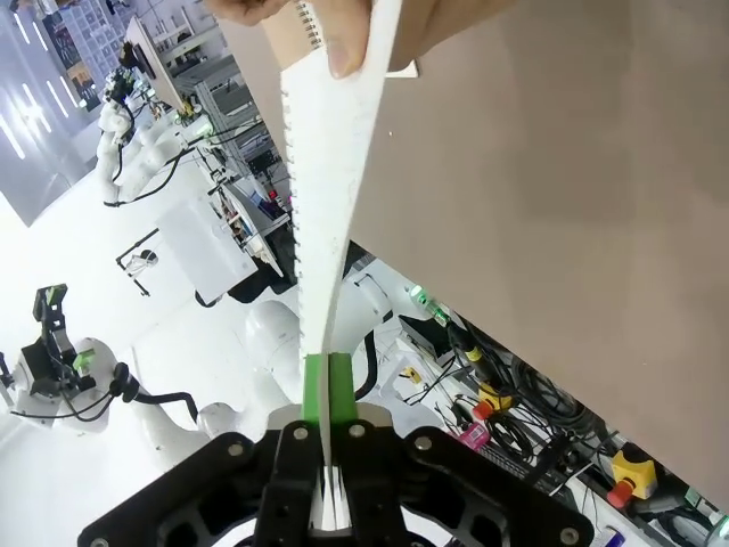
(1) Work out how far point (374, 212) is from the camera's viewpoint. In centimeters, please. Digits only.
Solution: 55.8
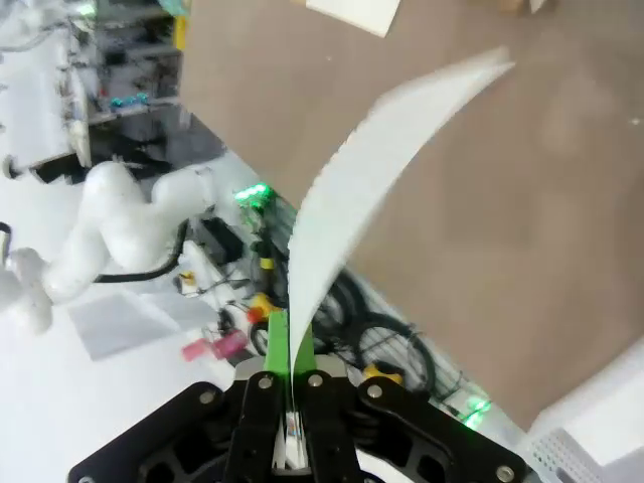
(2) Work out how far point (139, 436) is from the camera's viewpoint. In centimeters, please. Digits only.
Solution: 7.7
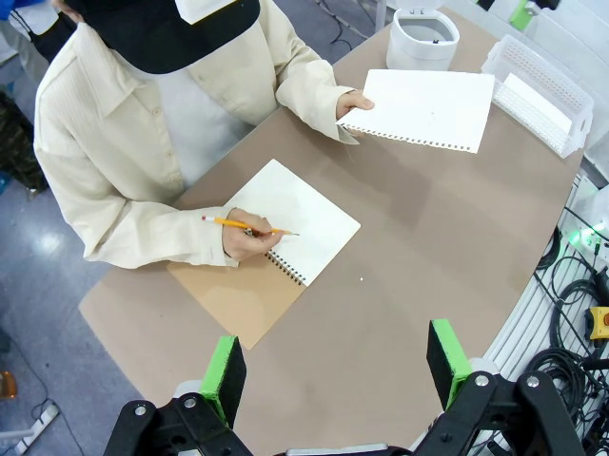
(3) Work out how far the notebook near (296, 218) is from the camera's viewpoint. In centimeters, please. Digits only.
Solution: 59.3
